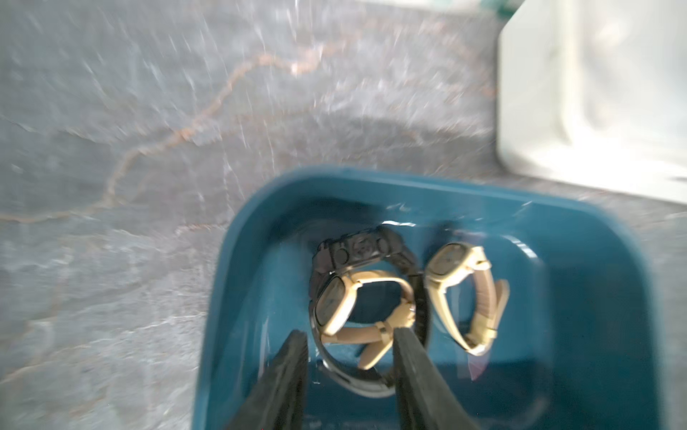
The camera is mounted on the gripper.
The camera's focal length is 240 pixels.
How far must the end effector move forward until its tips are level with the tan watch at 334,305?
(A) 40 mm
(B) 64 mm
(A) 40 mm
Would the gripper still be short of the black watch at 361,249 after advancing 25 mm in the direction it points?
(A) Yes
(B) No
(A) Yes
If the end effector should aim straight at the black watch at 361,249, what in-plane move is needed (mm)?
8 mm to the right, 9 mm up
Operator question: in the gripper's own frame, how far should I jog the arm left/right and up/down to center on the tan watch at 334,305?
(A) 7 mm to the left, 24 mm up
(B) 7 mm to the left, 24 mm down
(B) 7 mm to the left, 24 mm down
